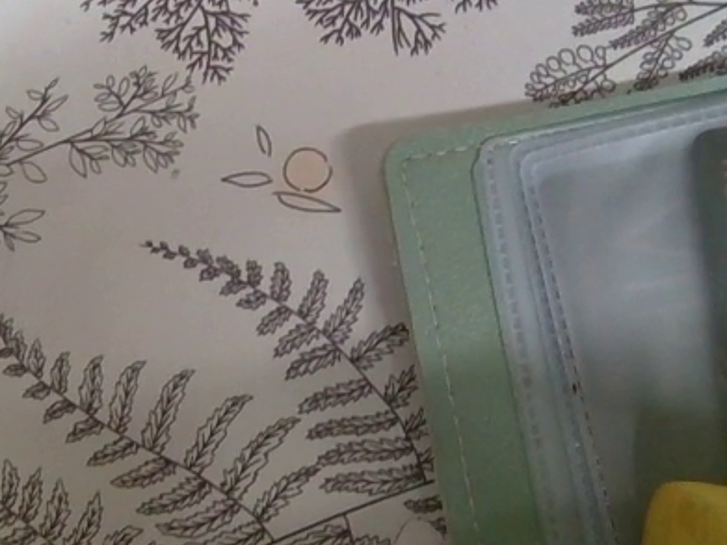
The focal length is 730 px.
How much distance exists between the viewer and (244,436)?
0.363 feet

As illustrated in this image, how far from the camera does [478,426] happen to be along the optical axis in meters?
0.102

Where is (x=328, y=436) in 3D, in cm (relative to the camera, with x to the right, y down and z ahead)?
(-0.6, 2.5, 11.0)

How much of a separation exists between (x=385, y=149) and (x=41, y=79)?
59 mm

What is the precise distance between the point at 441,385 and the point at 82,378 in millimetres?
56

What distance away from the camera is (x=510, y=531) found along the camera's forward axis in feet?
0.331

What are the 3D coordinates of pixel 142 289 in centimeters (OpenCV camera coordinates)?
(-3.5, 0.3, 11.3)

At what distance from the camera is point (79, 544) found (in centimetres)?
11.0

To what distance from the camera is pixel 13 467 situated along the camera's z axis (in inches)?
4.37

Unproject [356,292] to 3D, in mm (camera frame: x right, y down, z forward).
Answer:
(-1, 3, 112)

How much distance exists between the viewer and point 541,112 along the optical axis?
11.1cm

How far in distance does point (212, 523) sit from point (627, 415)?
0.062m

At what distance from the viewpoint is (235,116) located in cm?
11.5

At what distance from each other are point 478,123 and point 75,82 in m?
0.066

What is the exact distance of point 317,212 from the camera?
0.371 feet

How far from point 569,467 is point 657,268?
0.029m

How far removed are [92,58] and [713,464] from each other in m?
0.111

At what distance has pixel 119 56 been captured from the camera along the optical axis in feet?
0.380
